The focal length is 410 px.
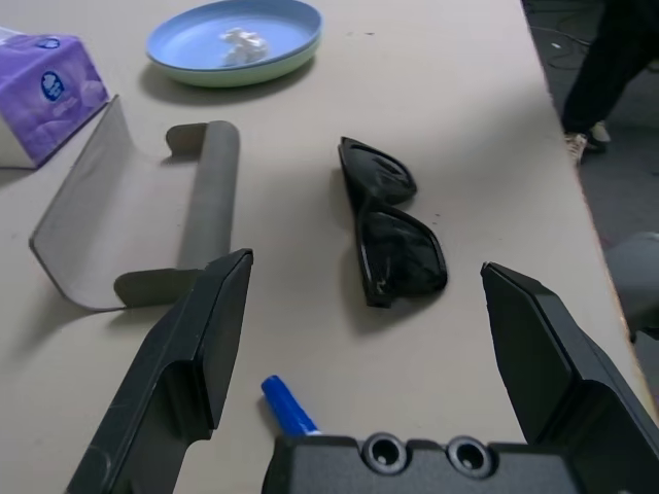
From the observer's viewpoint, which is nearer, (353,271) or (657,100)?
(353,271)

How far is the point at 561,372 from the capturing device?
0.08m

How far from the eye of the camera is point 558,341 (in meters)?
0.09

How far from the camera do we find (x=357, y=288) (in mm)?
238

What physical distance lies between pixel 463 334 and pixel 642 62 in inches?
61.88

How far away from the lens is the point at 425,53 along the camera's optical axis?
1.498 ft

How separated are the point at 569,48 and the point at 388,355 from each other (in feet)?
8.81

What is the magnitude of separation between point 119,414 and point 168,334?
1.9 centimetres

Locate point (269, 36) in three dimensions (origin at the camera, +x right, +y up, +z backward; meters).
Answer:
(-0.072, 0.255, -0.481)

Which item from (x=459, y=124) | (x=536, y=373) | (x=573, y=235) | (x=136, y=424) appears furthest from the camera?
(x=459, y=124)

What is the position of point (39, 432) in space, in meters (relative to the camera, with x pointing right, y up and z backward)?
(-0.135, -0.085, -0.188)

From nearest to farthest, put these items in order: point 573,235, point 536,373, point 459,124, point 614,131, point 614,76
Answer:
point 536,373 < point 573,235 < point 459,124 < point 614,76 < point 614,131

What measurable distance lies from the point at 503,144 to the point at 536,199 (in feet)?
0.22

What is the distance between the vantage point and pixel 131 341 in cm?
21.9

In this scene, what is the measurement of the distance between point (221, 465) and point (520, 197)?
25.1 cm

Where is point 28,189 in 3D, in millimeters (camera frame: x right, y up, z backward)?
(-234, 47, -312)

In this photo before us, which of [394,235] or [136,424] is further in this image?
[394,235]

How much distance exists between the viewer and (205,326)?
85mm

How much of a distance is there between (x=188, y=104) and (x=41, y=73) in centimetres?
11.9

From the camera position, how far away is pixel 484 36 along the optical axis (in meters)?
0.48

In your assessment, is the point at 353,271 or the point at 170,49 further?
the point at 170,49

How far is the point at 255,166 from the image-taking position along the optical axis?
1.062 feet

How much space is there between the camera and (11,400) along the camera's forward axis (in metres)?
0.20
